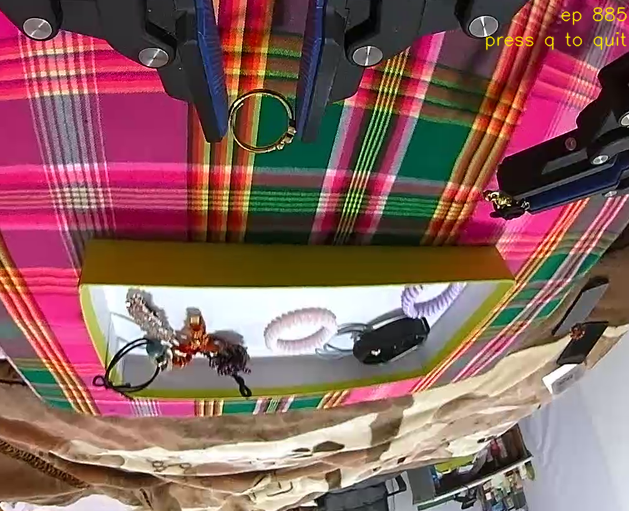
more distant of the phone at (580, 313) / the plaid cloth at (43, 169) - the phone
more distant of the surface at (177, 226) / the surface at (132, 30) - the surface at (177, 226)
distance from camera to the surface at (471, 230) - 25 cm
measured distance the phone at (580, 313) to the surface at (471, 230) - 58 cm
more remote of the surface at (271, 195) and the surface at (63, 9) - the surface at (271, 195)
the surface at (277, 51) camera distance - 14 cm
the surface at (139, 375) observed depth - 28 cm
